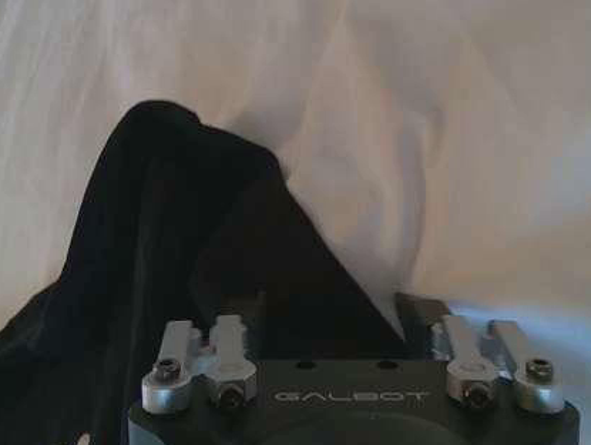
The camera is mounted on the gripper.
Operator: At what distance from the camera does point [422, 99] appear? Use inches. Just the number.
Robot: 9.3
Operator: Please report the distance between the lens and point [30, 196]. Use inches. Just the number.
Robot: 19.4
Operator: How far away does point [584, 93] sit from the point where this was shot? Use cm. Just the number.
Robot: 18.4
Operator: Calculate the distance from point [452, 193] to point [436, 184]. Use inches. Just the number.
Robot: 0.3
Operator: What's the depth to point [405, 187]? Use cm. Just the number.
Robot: 22.6
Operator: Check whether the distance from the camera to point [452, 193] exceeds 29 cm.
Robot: No
